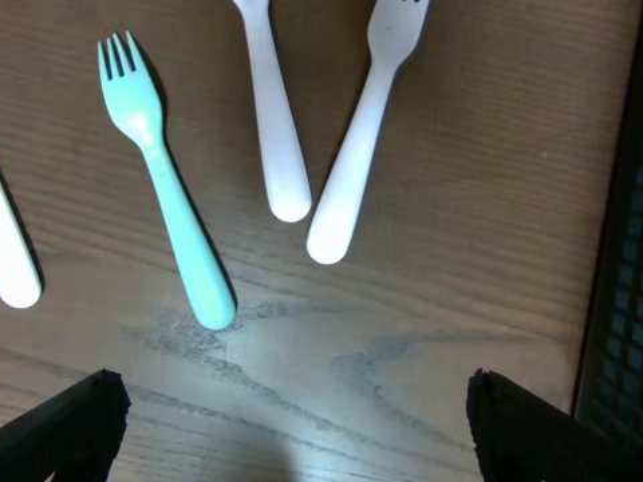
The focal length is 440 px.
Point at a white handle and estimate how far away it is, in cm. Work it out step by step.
Position in the image: (335, 218)
Edge pixels: (321, 263), (381, 67)
Size in the image = √((381 − 321)² + (263 − 67)²) = 205 px
Actual size ≈ 10.4 cm
Distance from the camera = focal length × actual size / size in the image = 440 × 10.4 / 205 = 22.3 cm
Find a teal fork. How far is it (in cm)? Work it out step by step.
Position in the image: (133, 102)
Edge pixels: (107, 39), (222, 326)
Size in the image = √((222 − 107)² + (326 − 39)²) = 309 px
Actual size ≈ 15.8 cm
Distance from the camera = focal length × actual size / size in the image = 440 × 15.8 / 309 = 22.5 cm
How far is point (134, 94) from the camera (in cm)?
21.2
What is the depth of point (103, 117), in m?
0.224
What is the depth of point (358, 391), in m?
0.248
